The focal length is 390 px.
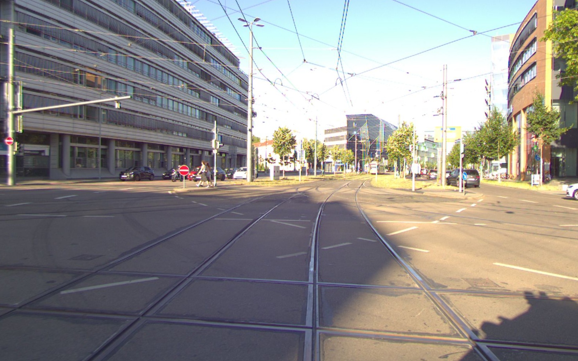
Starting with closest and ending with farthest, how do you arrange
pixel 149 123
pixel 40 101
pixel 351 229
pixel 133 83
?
pixel 351 229
pixel 40 101
pixel 133 83
pixel 149 123

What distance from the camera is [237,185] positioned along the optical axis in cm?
2807

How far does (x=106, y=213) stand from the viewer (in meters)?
12.5

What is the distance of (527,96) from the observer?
55.7 m

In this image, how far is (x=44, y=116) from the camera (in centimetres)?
3466

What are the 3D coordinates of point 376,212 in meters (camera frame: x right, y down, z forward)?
(2.92, 1.03, 12.91)

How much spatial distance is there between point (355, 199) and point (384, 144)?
36.7m

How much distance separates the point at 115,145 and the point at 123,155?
2141mm

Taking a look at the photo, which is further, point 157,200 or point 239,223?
point 157,200

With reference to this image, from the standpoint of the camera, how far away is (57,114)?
36042mm

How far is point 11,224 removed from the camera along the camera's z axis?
9845mm

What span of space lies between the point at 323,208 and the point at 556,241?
763 centimetres

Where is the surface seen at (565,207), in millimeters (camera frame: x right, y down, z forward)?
(10820, 1010, 15015)

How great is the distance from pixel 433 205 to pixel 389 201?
90.0 inches

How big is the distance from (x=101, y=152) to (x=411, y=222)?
40852 millimetres

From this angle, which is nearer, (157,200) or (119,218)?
(119,218)

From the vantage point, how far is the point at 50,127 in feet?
116

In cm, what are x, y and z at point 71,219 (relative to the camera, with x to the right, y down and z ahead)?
(-596, 102, 1078)

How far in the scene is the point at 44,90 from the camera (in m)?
34.7

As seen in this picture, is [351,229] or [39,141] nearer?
[351,229]

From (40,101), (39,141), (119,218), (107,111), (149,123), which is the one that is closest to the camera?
(119,218)

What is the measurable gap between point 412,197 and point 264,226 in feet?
38.2

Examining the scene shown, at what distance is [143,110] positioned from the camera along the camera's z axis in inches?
1875
